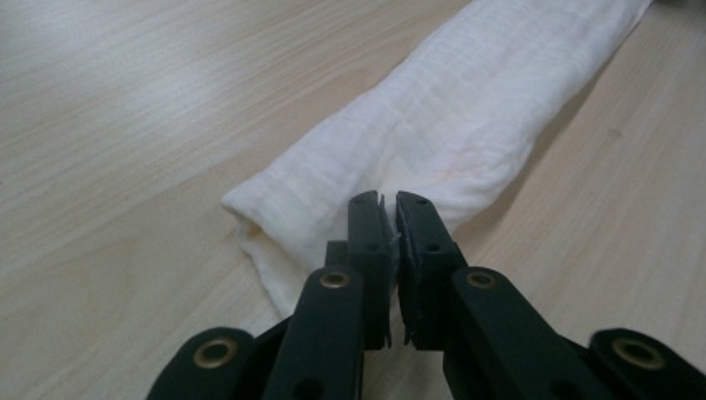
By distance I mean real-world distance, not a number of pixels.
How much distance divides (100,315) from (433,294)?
3.83 inches

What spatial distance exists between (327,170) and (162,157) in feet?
0.23

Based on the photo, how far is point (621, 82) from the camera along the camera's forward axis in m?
0.18

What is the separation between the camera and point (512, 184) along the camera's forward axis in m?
0.14

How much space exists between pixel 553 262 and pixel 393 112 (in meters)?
0.08

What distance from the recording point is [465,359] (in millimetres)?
67

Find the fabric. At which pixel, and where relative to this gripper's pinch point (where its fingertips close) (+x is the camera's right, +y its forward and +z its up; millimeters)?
[433,125], offset (21, 26, 36)

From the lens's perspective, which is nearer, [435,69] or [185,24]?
[435,69]

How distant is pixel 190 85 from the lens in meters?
0.16

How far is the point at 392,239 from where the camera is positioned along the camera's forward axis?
9.1 centimetres

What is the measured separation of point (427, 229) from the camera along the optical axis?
82 millimetres

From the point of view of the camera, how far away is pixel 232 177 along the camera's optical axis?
0.14m

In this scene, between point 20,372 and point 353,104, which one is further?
point 353,104

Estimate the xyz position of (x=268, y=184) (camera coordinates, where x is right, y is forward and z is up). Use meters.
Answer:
(-0.025, 0.109, 0.005)

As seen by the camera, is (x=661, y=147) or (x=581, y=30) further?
(x=581, y=30)

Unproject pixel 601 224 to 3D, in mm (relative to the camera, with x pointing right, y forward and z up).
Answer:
(92, 133, -9)

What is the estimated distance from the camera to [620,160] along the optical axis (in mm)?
151

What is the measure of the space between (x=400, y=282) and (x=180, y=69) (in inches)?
5.87
